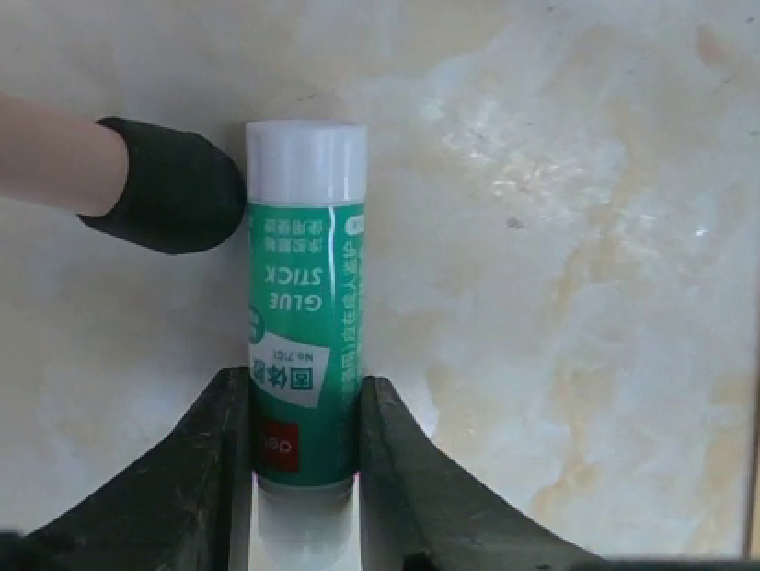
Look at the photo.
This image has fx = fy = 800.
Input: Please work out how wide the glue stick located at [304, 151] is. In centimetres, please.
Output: I'd put it at 1.8 cm.
